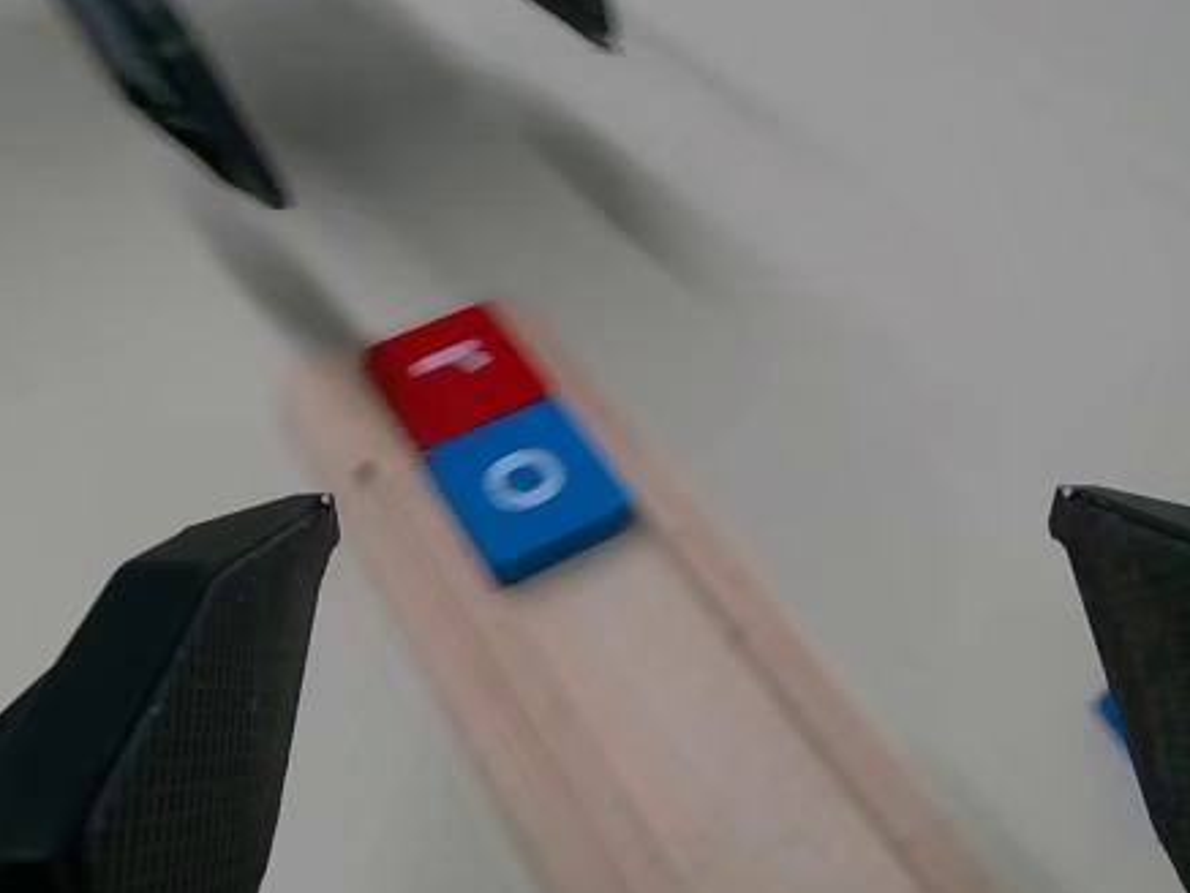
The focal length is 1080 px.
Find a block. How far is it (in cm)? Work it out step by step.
Pixel: (529, 488)
Endpoints: (460, 523), (601, 453)
Apparent size = sqrt((601 - 460)**2 + (523 - 453)**2) = 157 px
True size ~ 3.2 cm
Distance = focal length * true size / apparent size = 1080 * 3.2 / 157 = 22.0 cm
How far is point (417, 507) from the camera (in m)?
0.217
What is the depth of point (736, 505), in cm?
22.1
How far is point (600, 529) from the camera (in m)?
0.211
